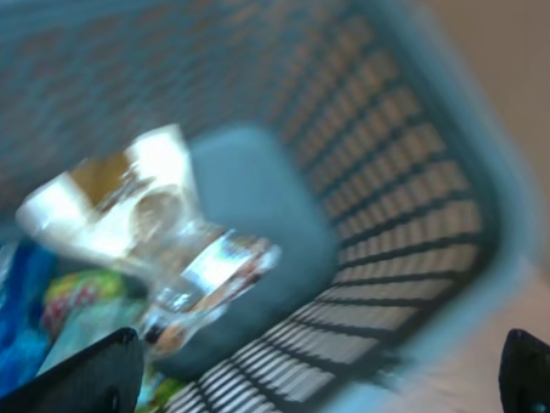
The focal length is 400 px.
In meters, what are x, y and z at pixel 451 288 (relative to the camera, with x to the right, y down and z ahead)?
(0.123, 0.057, 0.263)

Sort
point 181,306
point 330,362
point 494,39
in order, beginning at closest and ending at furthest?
point 330,362, point 181,306, point 494,39

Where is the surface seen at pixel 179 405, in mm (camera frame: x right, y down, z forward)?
(-83, 174, 351)

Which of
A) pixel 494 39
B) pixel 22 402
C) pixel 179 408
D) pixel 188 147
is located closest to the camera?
pixel 22 402

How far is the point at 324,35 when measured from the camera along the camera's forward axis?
341 mm

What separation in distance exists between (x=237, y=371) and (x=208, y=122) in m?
0.26

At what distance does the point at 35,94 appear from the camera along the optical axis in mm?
293

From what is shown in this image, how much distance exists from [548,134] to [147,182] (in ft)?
1.70

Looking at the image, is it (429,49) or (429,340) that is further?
(429,49)

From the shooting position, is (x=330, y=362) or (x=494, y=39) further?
(x=494, y=39)

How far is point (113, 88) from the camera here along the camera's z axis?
0.32 metres

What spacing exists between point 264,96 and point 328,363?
291mm

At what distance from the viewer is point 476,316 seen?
227 millimetres

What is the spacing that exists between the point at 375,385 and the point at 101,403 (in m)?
0.17

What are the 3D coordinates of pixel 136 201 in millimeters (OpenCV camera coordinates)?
(-141, -6, 424)

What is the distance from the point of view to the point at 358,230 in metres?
0.43

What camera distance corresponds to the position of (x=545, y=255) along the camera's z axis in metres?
0.58

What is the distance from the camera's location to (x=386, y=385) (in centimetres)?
21.2

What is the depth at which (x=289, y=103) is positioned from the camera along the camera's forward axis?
43.3 cm

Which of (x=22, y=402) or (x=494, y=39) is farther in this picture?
(x=494, y=39)

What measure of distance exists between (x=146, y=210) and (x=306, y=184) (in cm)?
18.3

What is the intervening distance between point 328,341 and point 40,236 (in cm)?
30.0

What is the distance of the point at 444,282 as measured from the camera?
276 mm
